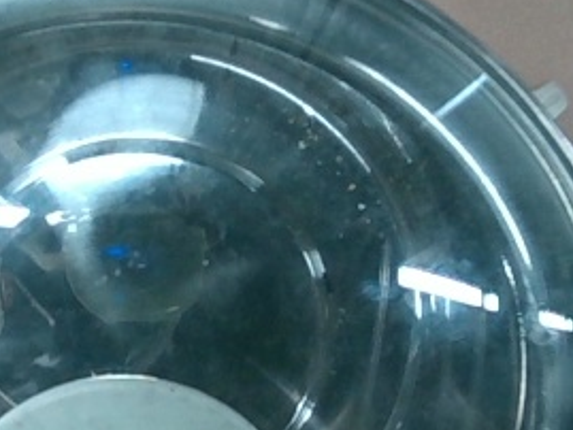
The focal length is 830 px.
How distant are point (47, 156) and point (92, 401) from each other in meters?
0.064

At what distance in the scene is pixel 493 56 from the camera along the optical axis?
0.181 metres

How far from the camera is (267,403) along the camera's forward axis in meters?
0.206

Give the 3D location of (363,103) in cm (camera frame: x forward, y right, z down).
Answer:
(18.9, 1.7, -2.5)

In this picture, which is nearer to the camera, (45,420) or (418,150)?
(45,420)

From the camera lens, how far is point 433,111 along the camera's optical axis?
187 millimetres

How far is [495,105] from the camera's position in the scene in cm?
18.4

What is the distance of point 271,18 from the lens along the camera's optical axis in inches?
6.97

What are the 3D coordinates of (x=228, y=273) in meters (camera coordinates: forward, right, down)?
(0.199, -0.014, 0.014)

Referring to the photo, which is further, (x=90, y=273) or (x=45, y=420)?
(x=90, y=273)

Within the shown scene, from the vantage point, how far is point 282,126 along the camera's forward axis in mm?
192

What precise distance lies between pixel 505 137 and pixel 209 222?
0.223ft

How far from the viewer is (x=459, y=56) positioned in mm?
181

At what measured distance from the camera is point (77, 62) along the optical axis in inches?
7.02

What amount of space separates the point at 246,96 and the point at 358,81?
0.025 meters

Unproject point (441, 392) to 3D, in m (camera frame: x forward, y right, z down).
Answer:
(0.206, 0.037, 0.043)

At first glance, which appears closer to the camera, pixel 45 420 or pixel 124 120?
pixel 45 420

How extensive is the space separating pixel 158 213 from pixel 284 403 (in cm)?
5.8

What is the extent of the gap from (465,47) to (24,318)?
4.65 inches

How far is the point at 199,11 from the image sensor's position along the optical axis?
17.4cm

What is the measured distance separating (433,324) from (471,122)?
50 mm
